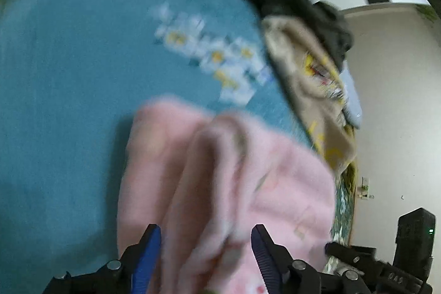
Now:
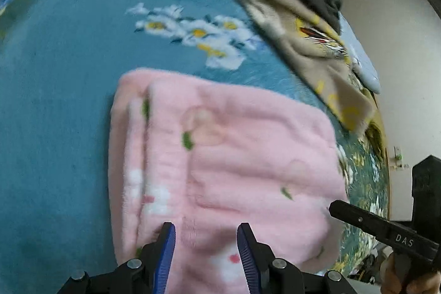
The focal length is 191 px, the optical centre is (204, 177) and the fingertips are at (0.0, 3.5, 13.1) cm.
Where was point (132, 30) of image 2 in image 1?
[150, 40]
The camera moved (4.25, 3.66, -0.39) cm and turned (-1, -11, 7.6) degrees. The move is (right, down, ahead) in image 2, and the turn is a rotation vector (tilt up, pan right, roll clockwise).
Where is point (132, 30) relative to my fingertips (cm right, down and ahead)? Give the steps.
Same point in image 1: (150, 40)
Lens distortion: too large to triangulate
Depth by eye ≈ 16.2 cm
Right of the camera ≈ -8.5 cm
Down from the camera ≈ -17.2 cm
From the fingertips = (right, down, depth) - fingertips = (-8.5, -17.2, 16.2) - (0.0, 3.5, 13.1) = (-8.5, -20.7, 3.1) cm
Between the fingers? no
